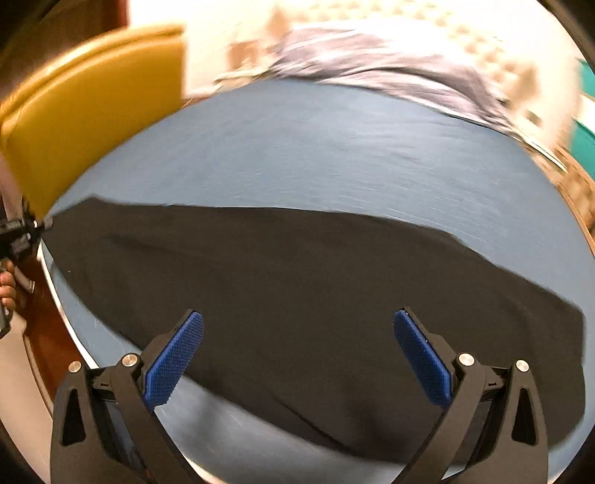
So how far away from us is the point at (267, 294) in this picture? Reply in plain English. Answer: The depth is 21.9 centimetres.
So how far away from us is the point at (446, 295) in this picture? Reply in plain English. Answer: The depth is 20.2 centimetres.
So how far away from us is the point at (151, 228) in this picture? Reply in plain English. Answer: The depth is 28.8 centimetres.
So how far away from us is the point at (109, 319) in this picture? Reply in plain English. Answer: The depth is 19.4 centimetres.
